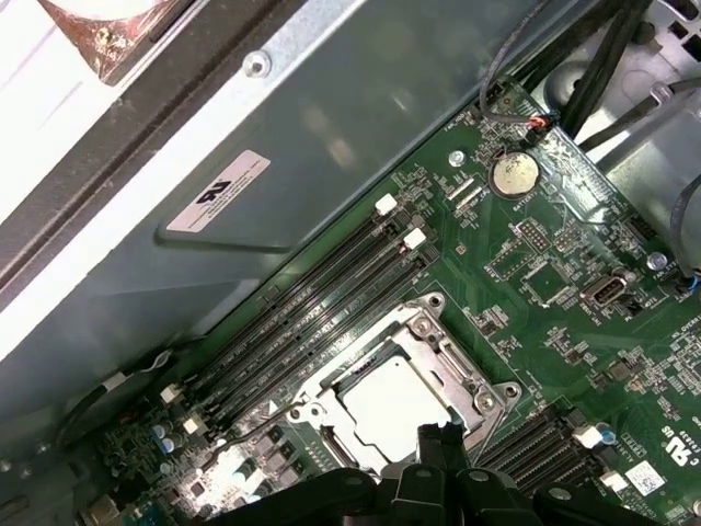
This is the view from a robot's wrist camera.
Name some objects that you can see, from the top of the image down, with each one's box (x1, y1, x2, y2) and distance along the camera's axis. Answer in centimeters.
- black cable: [561, 0, 652, 138], 20.2 cm
- black cable: [479, 0, 553, 124], 16.6 cm
- black cable: [514, 0, 622, 92], 20.9 cm
- black cable: [579, 78, 701, 152], 20.3 cm
- green motherboard: [104, 107, 701, 525], 20.1 cm
- black cable: [54, 385, 108, 451], 18.7 cm
- black memory slot: [479, 405, 556, 466], 20.0 cm
- black memory slot: [485, 430, 563, 474], 19.9 cm
- black memory slot: [506, 443, 572, 482], 20.1 cm
- black memory slot: [516, 450, 582, 496], 19.5 cm
- black memory slot: [554, 461, 593, 485], 19.4 cm

